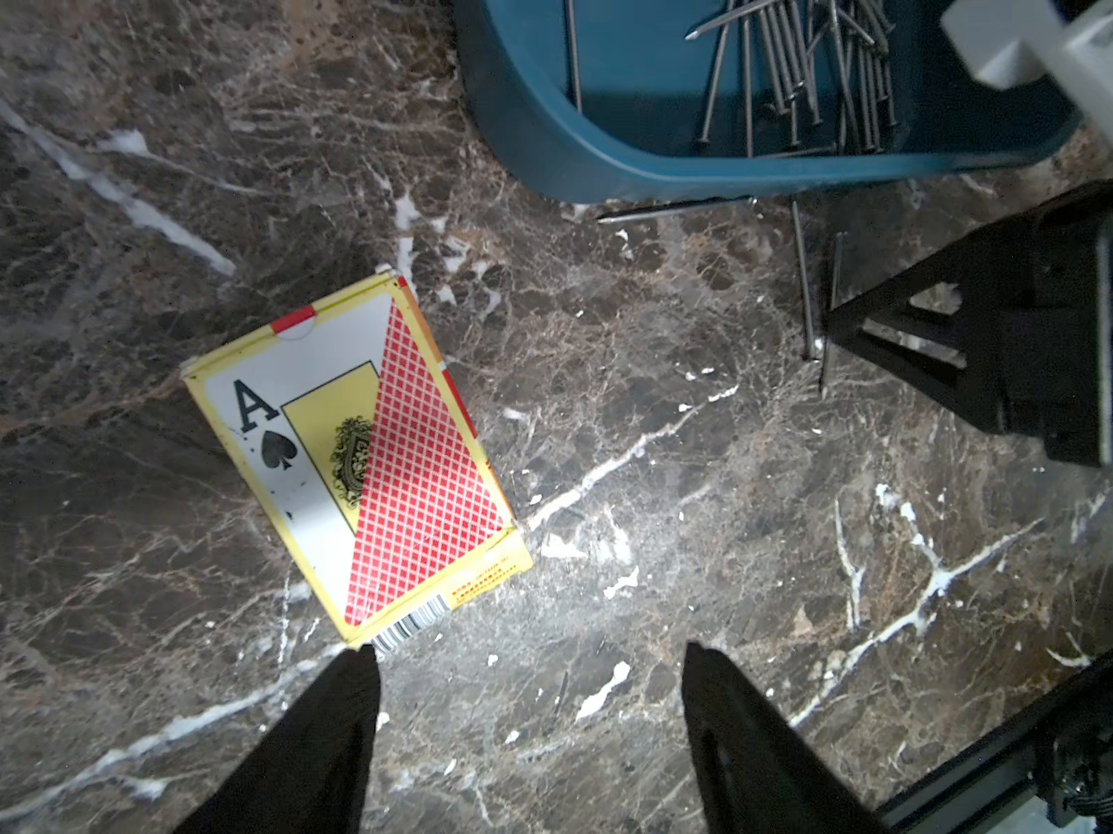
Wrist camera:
1. Compute the real length of the playing-card box. Give it in cm. Round it.
10cm
2. Please report the distance between the lens and the playing-card box. Give it in cm. Round it.
14cm
